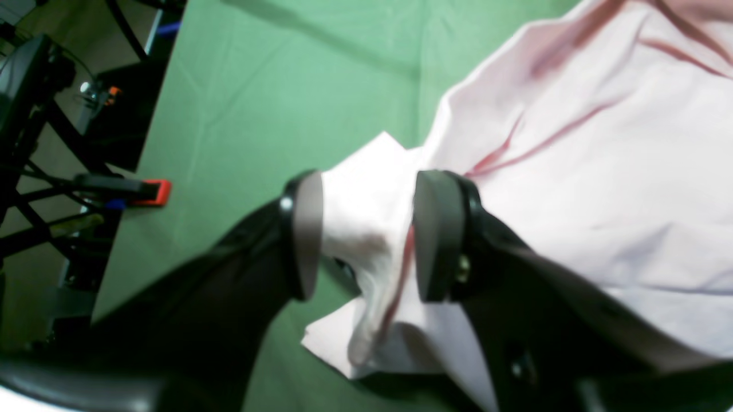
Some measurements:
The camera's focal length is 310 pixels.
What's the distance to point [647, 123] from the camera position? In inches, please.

7.9in

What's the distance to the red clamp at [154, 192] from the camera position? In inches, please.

13.3in

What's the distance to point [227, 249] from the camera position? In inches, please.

2.9in

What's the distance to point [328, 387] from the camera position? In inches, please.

8.8in

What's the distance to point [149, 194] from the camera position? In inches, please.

13.2in

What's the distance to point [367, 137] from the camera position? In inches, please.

11.0in

